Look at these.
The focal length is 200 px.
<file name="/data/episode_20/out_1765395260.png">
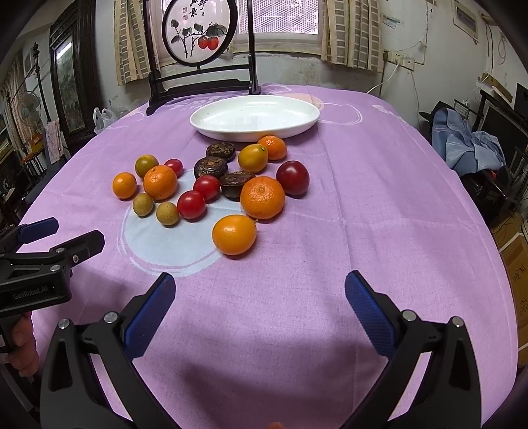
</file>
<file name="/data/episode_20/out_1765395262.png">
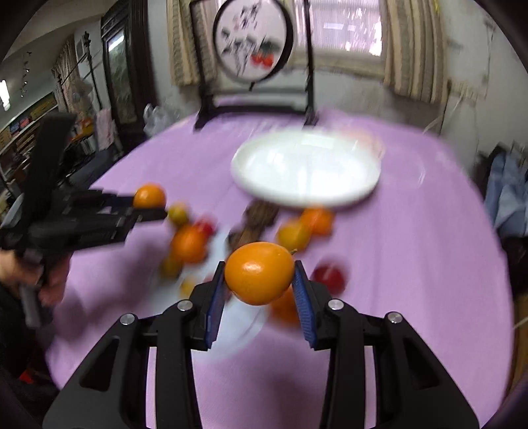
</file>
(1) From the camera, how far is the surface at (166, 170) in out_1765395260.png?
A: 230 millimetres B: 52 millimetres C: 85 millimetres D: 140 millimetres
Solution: A: 230 millimetres
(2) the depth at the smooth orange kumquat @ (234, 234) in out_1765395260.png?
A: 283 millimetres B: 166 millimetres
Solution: B: 166 millimetres
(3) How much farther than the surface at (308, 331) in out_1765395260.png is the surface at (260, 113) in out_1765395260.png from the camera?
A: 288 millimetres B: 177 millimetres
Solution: A: 288 millimetres
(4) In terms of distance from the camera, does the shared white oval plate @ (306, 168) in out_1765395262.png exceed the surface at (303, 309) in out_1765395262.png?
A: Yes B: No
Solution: A: Yes
